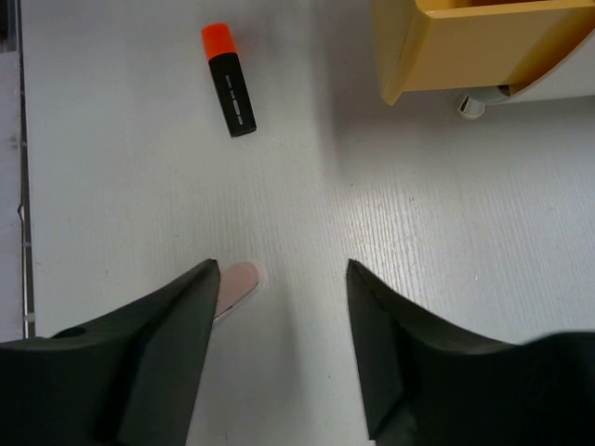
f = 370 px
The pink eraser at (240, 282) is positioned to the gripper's left.
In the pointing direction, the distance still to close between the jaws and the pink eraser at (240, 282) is six centimetres.
